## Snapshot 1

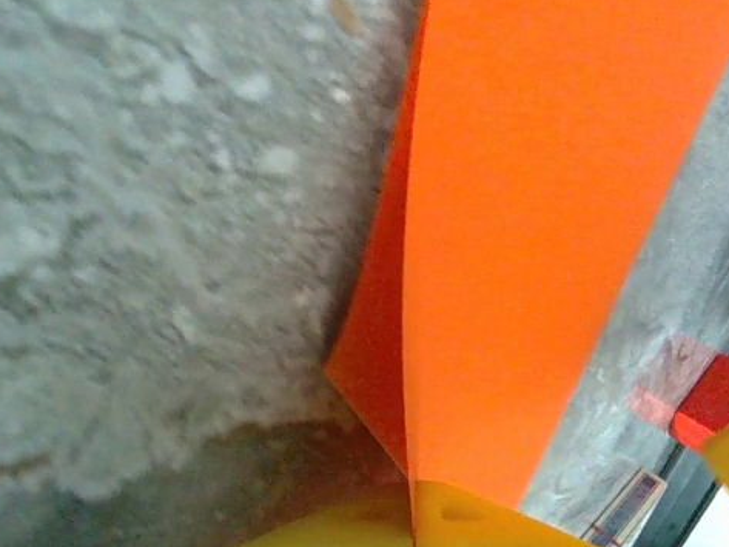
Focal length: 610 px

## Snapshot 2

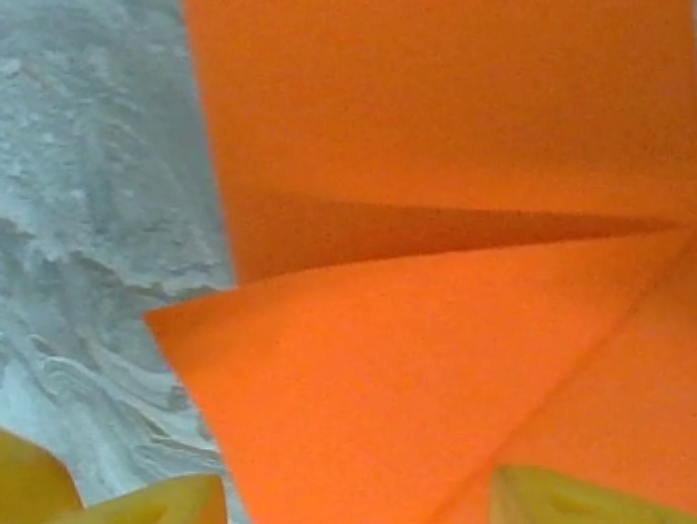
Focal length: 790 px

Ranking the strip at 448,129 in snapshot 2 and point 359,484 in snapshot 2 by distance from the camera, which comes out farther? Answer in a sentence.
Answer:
I think point 359,484 in snapshot 2.
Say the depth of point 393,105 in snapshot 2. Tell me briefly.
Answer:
Somewhere near 13.4 cm.
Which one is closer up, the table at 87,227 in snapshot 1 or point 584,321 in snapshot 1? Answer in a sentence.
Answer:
That's the table at 87,227 in snapshot 1.
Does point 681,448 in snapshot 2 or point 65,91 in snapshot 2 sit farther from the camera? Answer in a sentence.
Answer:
Point 65,91 in snapshot 2, it's more distant.
